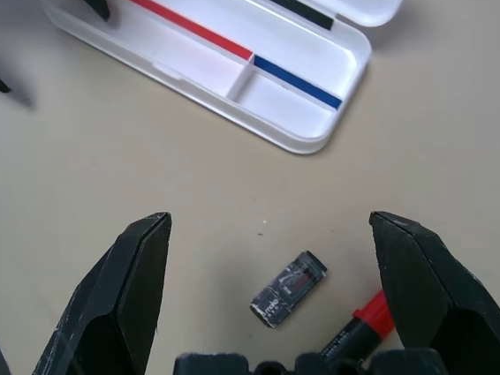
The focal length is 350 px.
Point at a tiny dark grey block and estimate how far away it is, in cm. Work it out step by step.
Position in the image: (291, 289)
Edge pixels: (260, 318), (318, 259)
Size in pixels = sqrt((318 - 260)**2 + (318 - 259)**2) = 83 px
Real size ~ 4.5 cm
Distance from the camera = focal length * real size / size in pixels = 350 * 4.5 / 83 = 19.0 cm
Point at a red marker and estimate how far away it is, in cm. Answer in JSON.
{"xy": [364, 326], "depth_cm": 17.9}
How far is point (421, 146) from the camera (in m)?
0.215
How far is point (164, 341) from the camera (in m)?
0.182
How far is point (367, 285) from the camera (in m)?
0.194
